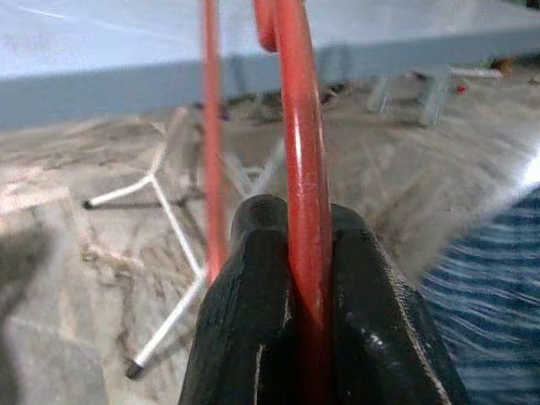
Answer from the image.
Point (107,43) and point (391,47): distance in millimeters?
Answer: Roughly 306 mm
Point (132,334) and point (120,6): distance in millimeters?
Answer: Roughly 739 mm
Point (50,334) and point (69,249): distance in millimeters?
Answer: Roughly 246 mm
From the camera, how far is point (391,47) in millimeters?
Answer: Roughly 434 mm
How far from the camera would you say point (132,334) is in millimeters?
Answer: Roughly 890 mm
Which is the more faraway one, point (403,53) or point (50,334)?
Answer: Point (50,334)
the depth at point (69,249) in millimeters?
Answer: Roughly 1036 mm
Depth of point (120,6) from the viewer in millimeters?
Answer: Roughly 382 mm
